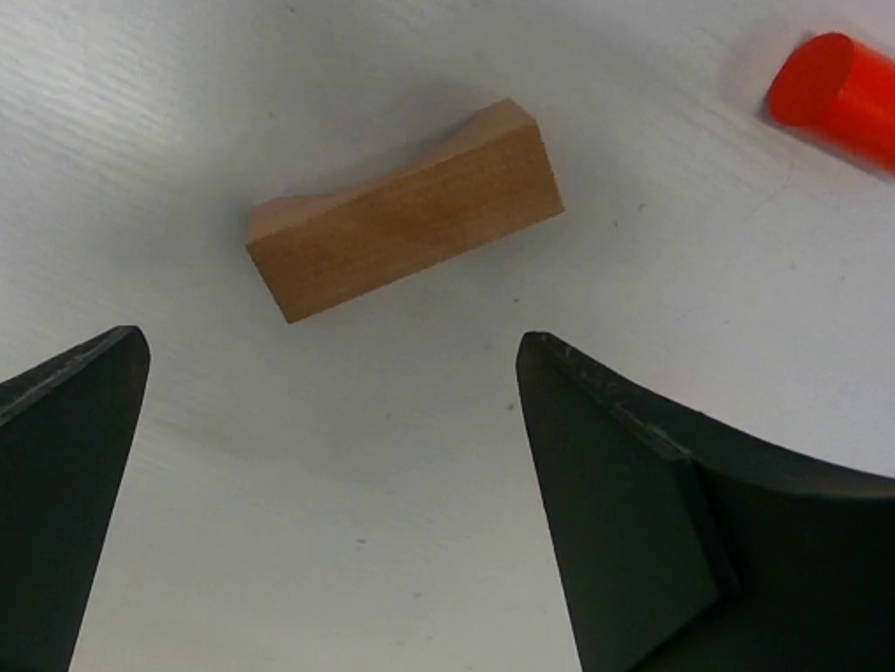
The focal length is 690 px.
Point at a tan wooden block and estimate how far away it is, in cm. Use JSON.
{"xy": [322, 250], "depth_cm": 16.5}
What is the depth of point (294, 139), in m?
0.179
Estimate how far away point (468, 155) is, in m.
0.158
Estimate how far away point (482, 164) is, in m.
0.159
